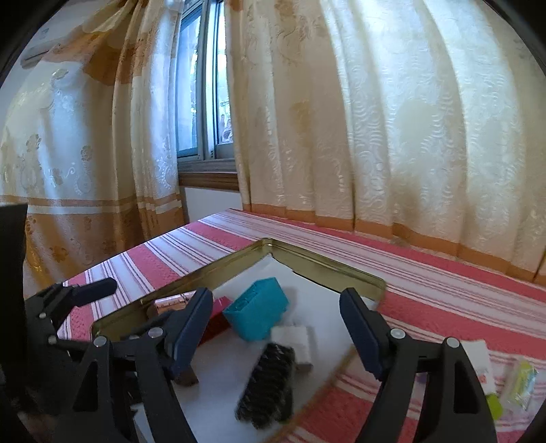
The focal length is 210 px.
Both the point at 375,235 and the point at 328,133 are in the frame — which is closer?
the point at 328,133

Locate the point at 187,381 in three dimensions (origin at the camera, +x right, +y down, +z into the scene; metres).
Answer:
(-0.080, 0.131, 0.142)

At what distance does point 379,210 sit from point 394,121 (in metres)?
0.194

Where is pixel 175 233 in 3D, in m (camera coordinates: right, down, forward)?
(-0.256, -0.005, 0.494)

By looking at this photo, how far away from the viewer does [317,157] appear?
42.7cm

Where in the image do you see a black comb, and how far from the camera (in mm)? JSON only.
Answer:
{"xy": [270, 385], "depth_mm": 119}

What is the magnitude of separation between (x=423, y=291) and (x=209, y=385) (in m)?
0.310

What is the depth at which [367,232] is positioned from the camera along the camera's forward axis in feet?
1.405

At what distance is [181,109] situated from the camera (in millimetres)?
768

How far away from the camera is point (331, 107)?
0.357 metres

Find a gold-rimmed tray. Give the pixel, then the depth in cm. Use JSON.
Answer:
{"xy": [324, 266], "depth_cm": 27.2}

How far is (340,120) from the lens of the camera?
0.360 meters

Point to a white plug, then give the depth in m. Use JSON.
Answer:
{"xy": [295, 341], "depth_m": 0.179}

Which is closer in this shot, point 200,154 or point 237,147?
point 237,147

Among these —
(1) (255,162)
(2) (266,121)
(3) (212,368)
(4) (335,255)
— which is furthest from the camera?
(1) (255,162)

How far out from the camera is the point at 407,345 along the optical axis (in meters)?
0.063

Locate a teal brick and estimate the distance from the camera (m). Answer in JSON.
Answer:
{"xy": [258, 312], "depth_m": 0.205}

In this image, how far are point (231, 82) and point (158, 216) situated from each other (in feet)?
2.055

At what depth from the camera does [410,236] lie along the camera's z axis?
0.378m

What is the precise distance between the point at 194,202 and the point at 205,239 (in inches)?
19.69

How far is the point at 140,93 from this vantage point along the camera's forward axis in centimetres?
68.7
